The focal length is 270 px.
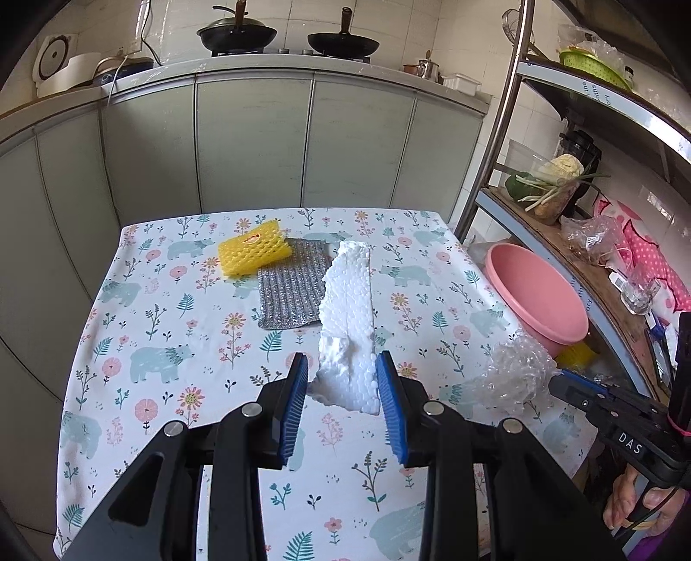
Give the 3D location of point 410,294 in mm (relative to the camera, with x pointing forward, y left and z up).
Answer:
(299, -77, -1)

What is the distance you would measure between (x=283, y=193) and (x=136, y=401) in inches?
36.40

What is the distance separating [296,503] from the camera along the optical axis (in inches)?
5.19

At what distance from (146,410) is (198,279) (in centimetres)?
15.5

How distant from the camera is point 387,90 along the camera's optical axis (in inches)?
29.49

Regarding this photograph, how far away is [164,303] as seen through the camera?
9.14 inches

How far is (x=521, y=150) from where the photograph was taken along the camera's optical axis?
0.456 m

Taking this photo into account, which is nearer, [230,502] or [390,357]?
[230,502]

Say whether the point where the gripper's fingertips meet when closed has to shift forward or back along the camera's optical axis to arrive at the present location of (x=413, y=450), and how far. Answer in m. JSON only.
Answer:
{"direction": "back", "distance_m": 0.066}

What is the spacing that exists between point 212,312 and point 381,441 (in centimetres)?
19.0

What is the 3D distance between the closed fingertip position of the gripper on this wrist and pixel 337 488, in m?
0.096

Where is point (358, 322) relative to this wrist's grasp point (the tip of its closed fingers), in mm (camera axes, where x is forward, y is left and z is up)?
(6, -8, 20)

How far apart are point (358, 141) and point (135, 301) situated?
3.006ft

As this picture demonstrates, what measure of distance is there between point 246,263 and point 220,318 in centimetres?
6.4

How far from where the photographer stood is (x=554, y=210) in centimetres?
47.6

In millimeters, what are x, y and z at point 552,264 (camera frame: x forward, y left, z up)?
(434, -442, 62)

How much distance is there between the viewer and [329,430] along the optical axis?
177mm

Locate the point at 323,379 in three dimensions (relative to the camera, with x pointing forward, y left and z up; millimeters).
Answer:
(121, 9, -41)

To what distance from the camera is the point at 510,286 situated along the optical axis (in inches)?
18.25

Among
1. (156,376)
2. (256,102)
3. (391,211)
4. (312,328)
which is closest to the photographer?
(156,376)

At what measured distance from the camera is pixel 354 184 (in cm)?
101.3

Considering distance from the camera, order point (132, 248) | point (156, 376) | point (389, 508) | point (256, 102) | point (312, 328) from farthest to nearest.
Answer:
point (256, 102) > point (132, 248) > point (312, 328) > point (156, 376) > point (389, 508)

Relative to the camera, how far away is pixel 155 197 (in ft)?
2.516

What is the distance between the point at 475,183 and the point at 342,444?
2.285ft

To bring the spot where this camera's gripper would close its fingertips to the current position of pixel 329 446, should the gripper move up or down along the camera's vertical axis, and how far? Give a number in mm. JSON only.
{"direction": "down", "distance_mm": 73}

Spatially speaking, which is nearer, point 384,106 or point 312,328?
point 312,328

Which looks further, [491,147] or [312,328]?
[491,147]
